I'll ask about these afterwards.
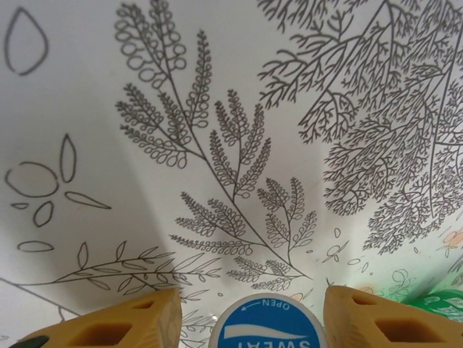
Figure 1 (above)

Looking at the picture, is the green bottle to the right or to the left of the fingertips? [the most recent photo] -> right
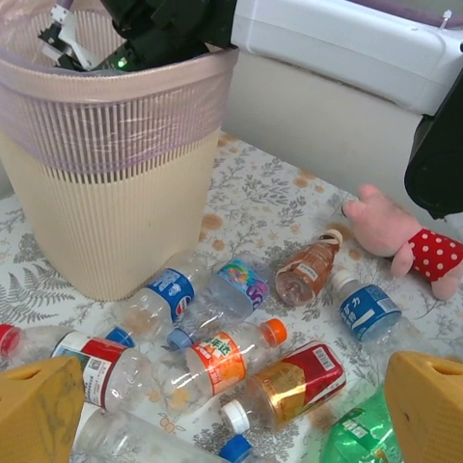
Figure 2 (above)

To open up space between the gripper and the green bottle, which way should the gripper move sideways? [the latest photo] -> left
